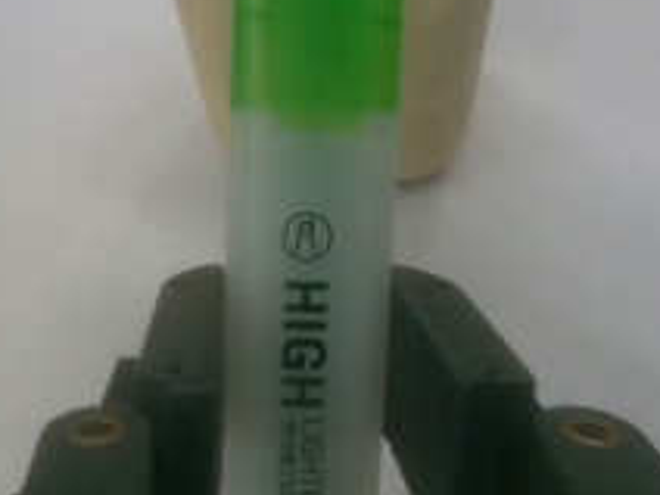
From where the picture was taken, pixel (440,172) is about 0.24 meters away.
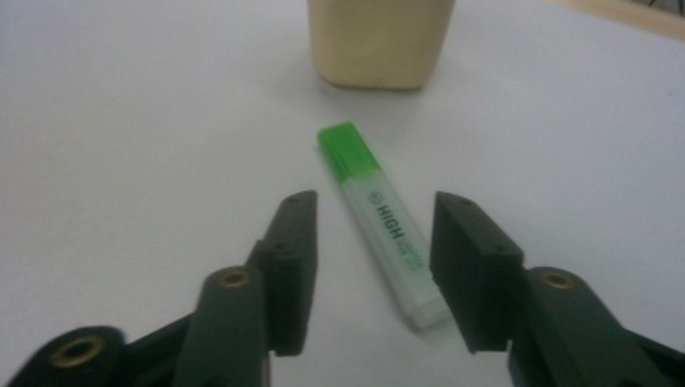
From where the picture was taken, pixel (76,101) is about 0.24 meters away.
